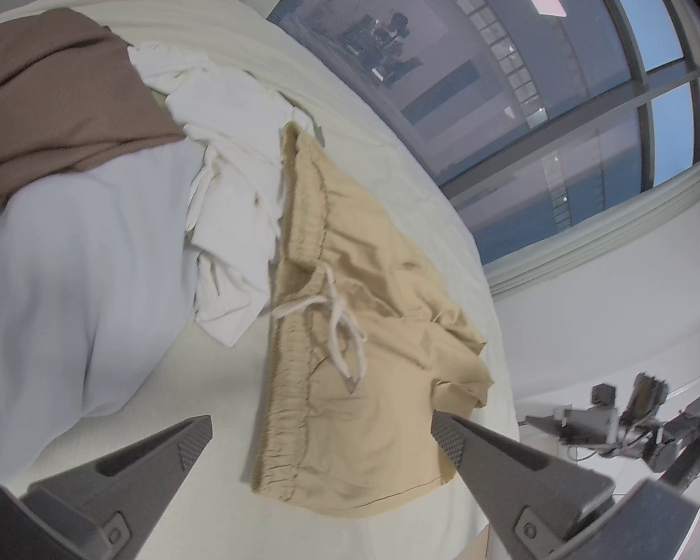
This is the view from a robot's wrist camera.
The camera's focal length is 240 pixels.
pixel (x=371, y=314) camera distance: 0.257 metres
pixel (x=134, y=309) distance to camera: 0.093 metres
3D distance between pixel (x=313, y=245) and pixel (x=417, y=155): 1.395 metres
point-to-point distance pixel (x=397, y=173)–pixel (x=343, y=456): 0.671 metres
